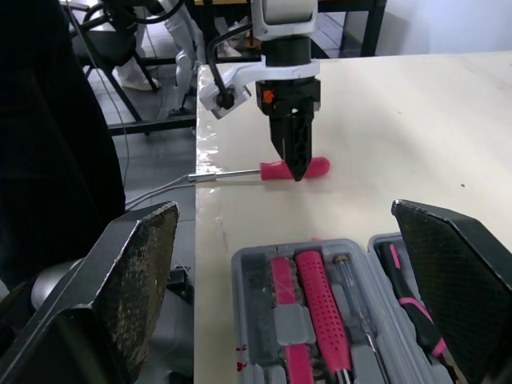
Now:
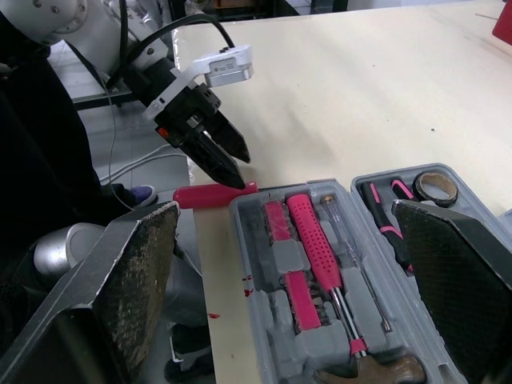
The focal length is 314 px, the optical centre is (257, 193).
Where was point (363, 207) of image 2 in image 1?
[381, 272]
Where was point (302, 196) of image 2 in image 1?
[312, 253]
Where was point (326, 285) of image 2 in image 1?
[332, 365]
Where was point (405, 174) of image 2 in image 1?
hidden
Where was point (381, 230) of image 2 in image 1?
[400, 301]
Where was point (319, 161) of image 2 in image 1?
[335, 213]
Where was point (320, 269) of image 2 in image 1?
[326, 344]
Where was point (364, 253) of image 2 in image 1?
[379, 328]
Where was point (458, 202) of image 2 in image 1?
hidden
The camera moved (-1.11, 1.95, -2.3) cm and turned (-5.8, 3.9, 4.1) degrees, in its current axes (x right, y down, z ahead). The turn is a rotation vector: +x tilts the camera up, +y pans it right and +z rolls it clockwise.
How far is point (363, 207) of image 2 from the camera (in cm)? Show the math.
Same point in image 1: (381, 272)
Lens distortion: small
Without the rotation = (381, 272) rotated by (5.8, -3.9, -4.1) degrees = (359, 230)
Parallax in y = 230 - 207 = 23 px
Pixels from centre = 230 - 193 = 37 px
Depth = (focal length * move down - pixels from centre * move ahead) / parallax = (314 * 1.95 - 37 * (-2.3)) / 23 = (612.3 - (-85.1)) / 23 = 697.4 / 23 = 30.3 cm
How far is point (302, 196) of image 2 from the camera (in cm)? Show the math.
Same point in image 1: (312, 253)
Lens distortion: small
Without the rotation = (312, 253) rotated by (5.8, -3.9, -4.1) degrees = (293, 217)
Parallax in y = 217 - 196 = 21 px
Pixels from centre = 217 - 193 = 24 px
Depth = (focal length * move down - pixels from centre * move ahead) / parallax = (314 * 1.95 - 24 * (-2.3)) / 21 = (612.3 - (-55.2)) / 21 = 667.5 / 21 = 31.8 cm
